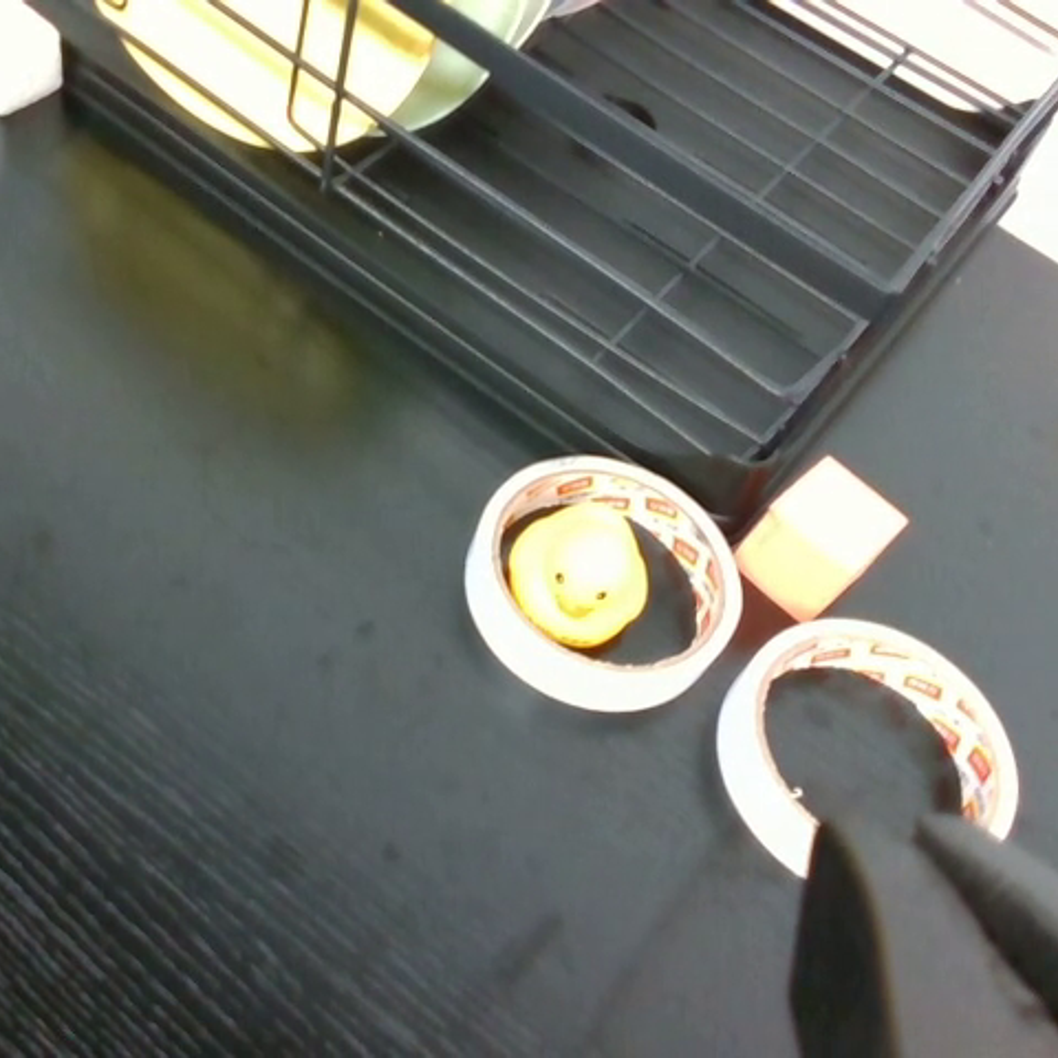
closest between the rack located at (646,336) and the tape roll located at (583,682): the tape roll
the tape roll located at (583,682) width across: 0.091 metres
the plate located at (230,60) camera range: 0.519 metres
